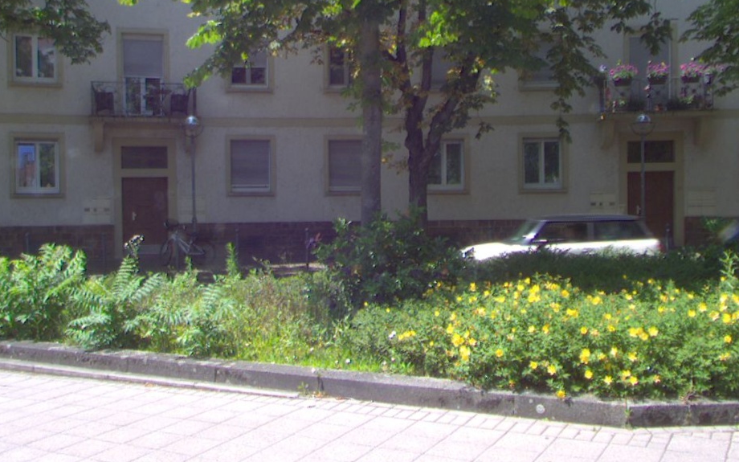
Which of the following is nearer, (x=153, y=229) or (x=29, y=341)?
(x=29, y=341)

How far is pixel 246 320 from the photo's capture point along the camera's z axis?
7.55 meters

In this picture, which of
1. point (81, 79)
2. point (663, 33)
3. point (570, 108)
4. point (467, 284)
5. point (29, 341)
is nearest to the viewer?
point (467, 284)

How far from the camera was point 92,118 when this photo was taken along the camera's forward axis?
70.3ft

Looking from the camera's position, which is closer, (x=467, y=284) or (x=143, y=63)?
(x=467, y=284)

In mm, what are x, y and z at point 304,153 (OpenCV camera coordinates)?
(-2006, -2264, 24092)

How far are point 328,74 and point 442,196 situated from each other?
5056 mm

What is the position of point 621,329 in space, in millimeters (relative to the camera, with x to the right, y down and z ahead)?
(1624, 618, 5307)

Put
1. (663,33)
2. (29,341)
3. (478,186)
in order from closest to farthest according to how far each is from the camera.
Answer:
1. (29,341)
2. (663,33)
3. (478,186)

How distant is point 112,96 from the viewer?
71.1 feet

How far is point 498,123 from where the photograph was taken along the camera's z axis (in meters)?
24.7

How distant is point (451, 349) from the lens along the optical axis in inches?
232

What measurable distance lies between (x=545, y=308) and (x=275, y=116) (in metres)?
19.0

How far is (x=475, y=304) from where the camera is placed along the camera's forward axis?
6.30 metres

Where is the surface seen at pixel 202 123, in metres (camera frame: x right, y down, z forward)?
(-5.04, -3.10, 23.34)

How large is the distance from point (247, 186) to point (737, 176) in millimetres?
14497

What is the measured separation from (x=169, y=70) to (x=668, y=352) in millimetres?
20163

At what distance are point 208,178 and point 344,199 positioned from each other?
421 centimetres

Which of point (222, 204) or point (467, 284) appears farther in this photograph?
point (222, 204)

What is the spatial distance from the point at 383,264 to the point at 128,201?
55.2ft

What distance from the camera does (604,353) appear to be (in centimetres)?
534

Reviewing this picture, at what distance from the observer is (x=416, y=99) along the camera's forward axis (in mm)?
20941

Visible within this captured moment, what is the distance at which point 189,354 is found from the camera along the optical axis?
6991 mm
